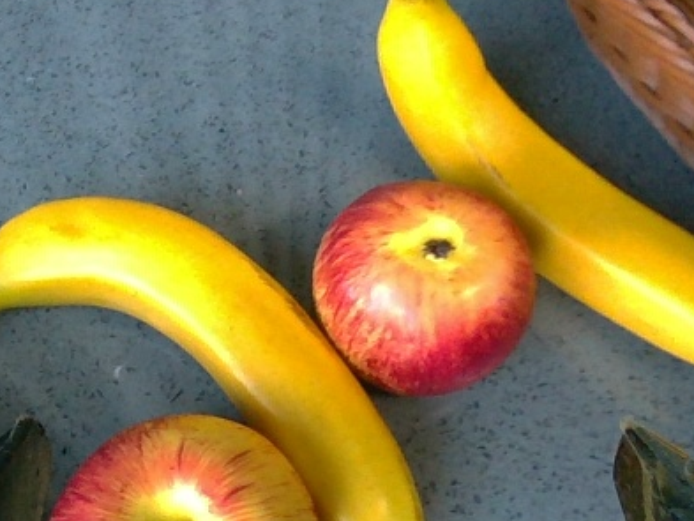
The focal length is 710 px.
The spot at (203, 152): more than 60 cm from the lens or not?
Options: Yes | No
No
How far into the scene is the spot at (479, 23), counting from the camera?
Options: 9 cm | 5 cm | 35 cm | 18 cm
35 cm
Is the spot at (322, 483) in excess of 40 cm from the lens?
Options: Yes | No
No
Next, the distance between the spot at (520, 292) and the spot at (203, 152).
Options: 15 cm | 35 cm | 23 cm
15 cm
What is the depth value of the spot at (520, 292)?
Options: 32 cm | 15 cm | 22 cm
22 cm
How much more depth does the spot at (135, 85) have than the spot at (299, 428)?
Options: 17 cm | 10 cm | 30 cm
10 cm
For the log: distance between the spot at (299, 428) and the spot at (479, 23)?
Options: 6 cm | 22 cm | 12 cm | 43 cm
22 cm
how far away is the spot at (528, 461) from the camera in this shot
Options: 16 cm | 25 cm | 59 cm | 39 cm
25 cm
